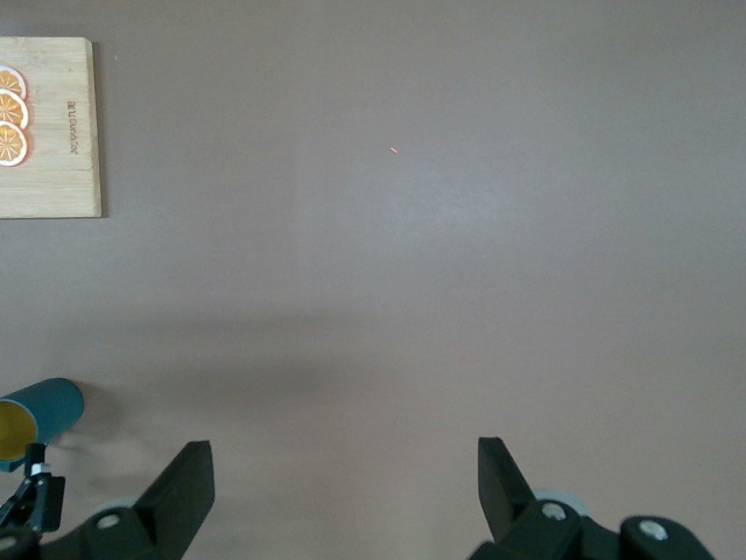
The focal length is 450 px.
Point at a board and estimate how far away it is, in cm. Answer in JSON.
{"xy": [50, 180], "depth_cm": 60.8}
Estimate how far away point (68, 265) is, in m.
0.634
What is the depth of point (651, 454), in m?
0.664
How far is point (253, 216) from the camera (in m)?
0.631
